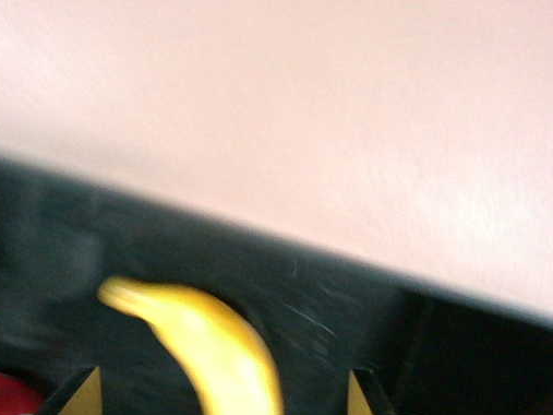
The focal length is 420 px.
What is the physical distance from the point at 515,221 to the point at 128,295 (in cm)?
22.6

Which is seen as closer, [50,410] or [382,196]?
[50,410]

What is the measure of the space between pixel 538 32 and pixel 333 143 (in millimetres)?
129

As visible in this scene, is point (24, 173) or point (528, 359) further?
point (528, 359)

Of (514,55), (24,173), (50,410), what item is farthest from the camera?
(514,55)

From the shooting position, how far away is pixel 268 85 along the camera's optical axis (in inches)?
9.38

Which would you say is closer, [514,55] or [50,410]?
[50,410]

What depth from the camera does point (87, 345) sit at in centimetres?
23.6

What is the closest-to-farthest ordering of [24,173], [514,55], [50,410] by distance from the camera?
[50,410]
[24,173]
[514,55]

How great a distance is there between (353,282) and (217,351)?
0.087m

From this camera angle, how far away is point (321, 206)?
0.244 metres

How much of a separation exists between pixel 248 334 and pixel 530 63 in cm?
21.9

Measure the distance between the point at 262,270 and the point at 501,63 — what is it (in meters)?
0.178

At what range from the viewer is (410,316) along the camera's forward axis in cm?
25.1

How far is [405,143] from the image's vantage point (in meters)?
0.246

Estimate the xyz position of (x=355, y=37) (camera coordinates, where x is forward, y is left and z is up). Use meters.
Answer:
(0.241, -0.043, 0.093)

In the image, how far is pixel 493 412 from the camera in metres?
0.258

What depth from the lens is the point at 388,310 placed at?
250 millimetres

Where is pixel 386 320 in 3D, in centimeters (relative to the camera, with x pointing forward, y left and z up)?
(25.0, -6.5, -6.7)

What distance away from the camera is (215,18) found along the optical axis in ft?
0.767

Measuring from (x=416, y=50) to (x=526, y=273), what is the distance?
0.145 metres

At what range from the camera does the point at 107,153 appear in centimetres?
23.3

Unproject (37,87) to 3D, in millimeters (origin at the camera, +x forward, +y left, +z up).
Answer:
(228, 132, 66)
